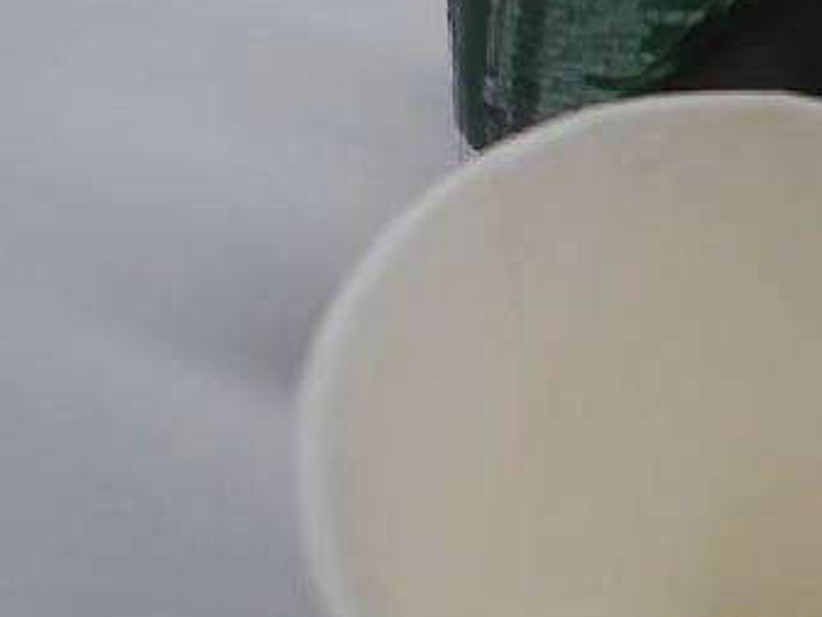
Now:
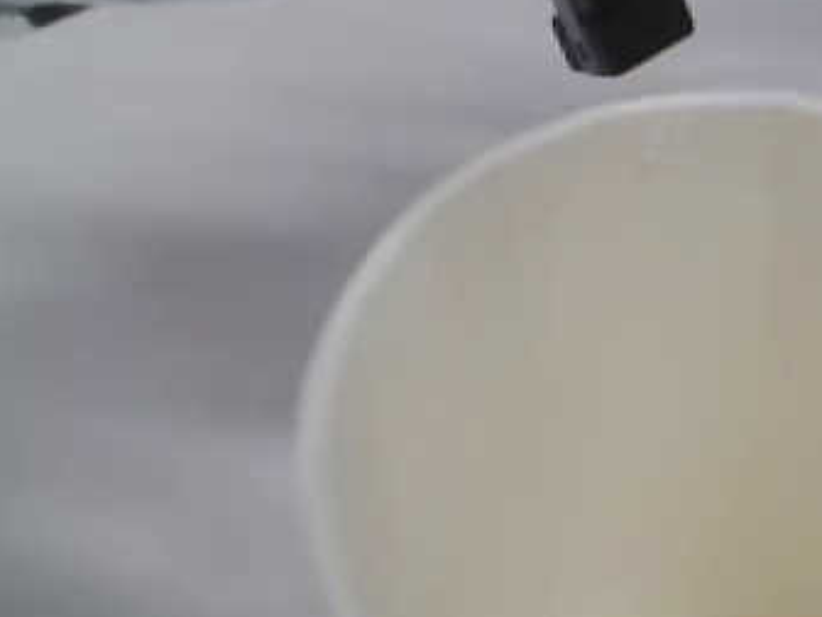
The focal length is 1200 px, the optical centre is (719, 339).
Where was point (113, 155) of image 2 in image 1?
[370, 44]
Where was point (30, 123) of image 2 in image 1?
[304, 8]
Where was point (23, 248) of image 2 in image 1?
[296, 108]
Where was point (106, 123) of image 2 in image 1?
[365, 17]
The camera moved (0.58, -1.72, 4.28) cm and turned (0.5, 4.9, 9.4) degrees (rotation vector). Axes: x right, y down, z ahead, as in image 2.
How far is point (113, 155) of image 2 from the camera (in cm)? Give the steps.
Match in image 1: (370, 44)
Lens distortion: small
With the camera's turn undone = (370, 44) rotated by (-0.5, -4.9, -9.4) degrees = (212, 117)
Disparity in x = 212 − 113 = 99 px
Pixels from centre = 212 − 719 = -507 px
Depth = (focal length × move right − pixels from centre × move ahead) ÷ disparity = (1200 × 0.58 − (-507) × 4.28) ÷ 99 = (696 − (-2169.96)) ÷ 99 = 2865.96 ÷ 99 = 28.9 cm
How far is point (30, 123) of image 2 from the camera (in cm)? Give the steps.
Match in image 1: (304, 8)
Lens distortion: too large to triangulate
Depth ≈ 31.2 cm
